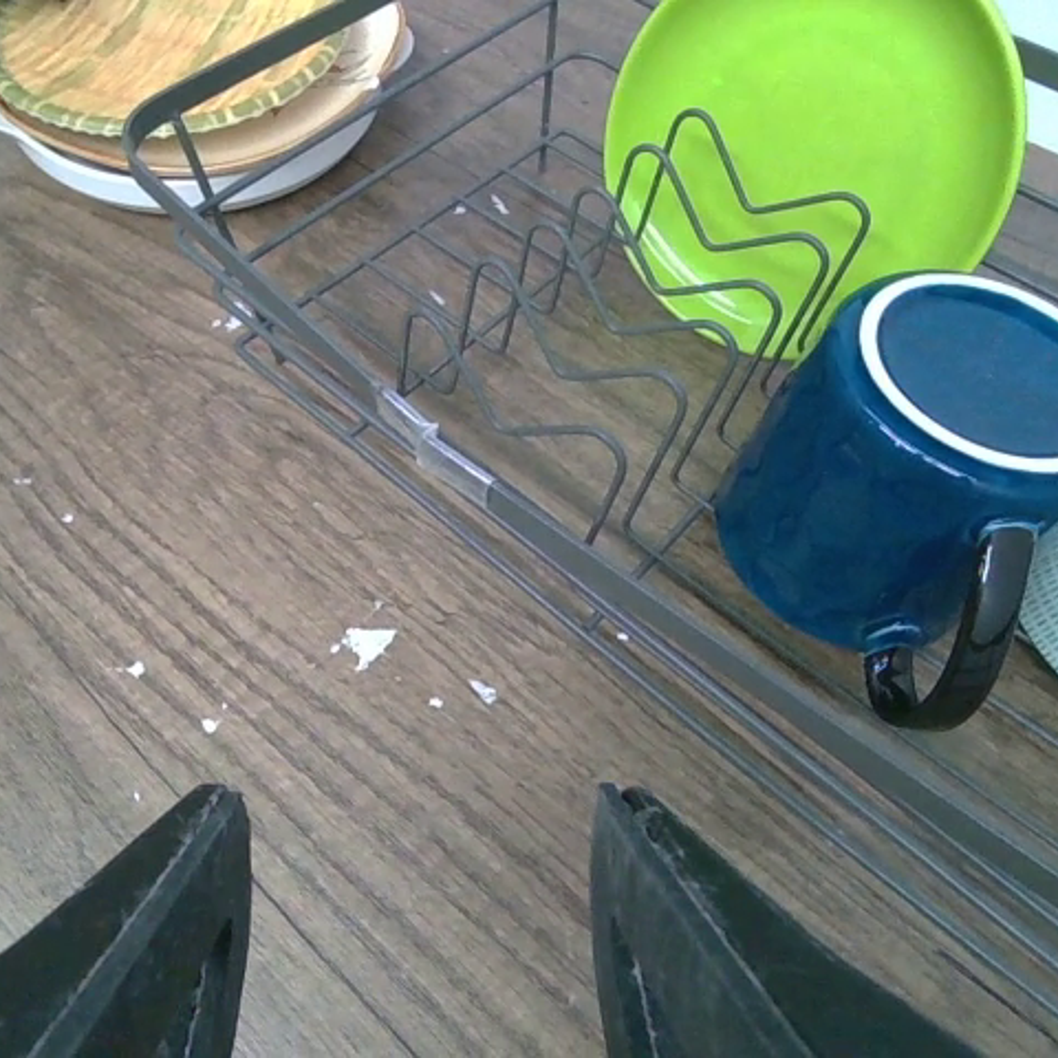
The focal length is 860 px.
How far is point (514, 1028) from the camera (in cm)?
23.7
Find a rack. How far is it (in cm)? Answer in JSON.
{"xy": [435, 448], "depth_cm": 20.6}
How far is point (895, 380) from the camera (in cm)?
21.7
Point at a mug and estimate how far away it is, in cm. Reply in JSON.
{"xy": [898, 508], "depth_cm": 21.6}
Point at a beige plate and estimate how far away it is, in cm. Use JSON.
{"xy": [314, 115], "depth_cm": 37.8}
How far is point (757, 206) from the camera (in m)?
0.333
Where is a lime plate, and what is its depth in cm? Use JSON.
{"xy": [810, 133], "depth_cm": 31.6}
